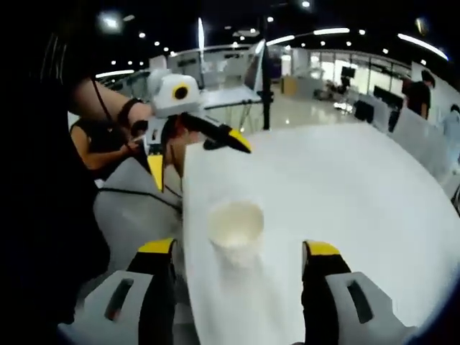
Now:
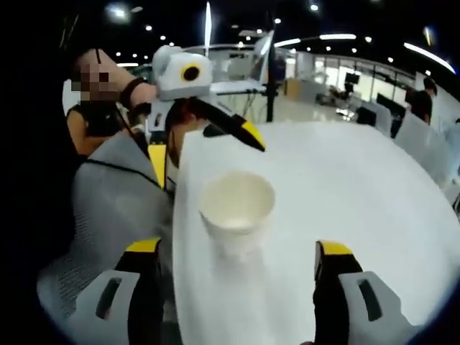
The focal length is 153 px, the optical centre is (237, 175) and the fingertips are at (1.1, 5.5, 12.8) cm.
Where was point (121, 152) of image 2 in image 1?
[131, 179]
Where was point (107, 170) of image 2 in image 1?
[120, 195]
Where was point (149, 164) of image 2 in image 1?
[151, 178]
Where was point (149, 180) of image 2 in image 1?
[158, 199]
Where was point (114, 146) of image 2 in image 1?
[124, 174]
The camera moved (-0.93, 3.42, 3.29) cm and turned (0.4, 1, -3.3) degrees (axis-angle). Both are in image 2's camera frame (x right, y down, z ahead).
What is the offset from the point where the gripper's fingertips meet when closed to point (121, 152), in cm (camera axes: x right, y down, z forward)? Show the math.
Same point in image 1: (131, 179)
Lens distortion: too large to triangulate
Estimated depth: about 21.1 cm
Right of the camera: about -20.6 cm
Down from the camera: about -4.0 cm
Offset = (right, down, depth) - fingertips = (-20.6, -4.0, 21.1) - (1.1, 5.5, 12.8) = (-21.7, -9.5, 8.3) cm
Is that point where the fingertips would close? no
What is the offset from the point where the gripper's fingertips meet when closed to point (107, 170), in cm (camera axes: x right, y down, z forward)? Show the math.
Same point in image 1: (120, 195)
Lens distortion: too large to triangulate
Estimated depth: about 17.8 cm
Right of the camera: about -20.9 cm
Down from the camera: about -0.7 cm
Offset = (right, down, depth) - fingertips = (-20.9, -0.7, 17.8) - (1.1, 5.5, 12.8) = (-22.0, -6.2, 5.0) cm
Is that point where the fingertips would close? no
